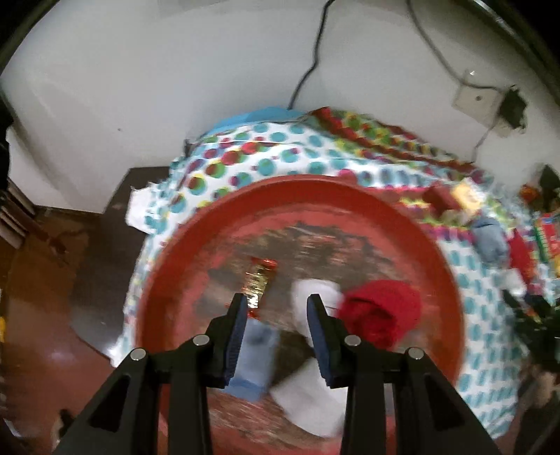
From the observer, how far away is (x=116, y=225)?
1.395 ft

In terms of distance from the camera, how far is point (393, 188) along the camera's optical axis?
0.270 meters

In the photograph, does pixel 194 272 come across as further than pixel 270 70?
No

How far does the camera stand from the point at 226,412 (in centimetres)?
15.1

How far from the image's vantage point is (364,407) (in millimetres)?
43

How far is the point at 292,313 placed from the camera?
0.198 meters

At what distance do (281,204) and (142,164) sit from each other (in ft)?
1.689

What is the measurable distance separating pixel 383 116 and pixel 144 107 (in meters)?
0.494

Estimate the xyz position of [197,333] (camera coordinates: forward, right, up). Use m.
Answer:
(0.188, -0.078, -0.091)

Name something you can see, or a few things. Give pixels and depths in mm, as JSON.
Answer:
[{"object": "round red tray", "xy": [224, 203], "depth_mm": 215}]

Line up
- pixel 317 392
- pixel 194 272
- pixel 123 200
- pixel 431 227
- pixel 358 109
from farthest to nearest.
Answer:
1. pixel 123 200
2. pixel 358 109
3. pixel 431 227
4. pixel 194 272
5. pixel 317 392

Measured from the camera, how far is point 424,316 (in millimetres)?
188

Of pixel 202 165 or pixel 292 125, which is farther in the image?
pixel 292 125

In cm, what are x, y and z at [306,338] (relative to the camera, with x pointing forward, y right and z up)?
(18.6, 2.8, -9.1)

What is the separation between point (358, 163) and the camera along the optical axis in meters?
0.273

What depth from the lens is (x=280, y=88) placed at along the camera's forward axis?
297 mm

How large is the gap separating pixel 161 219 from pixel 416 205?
13.92 inches

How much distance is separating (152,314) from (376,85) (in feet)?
1.439
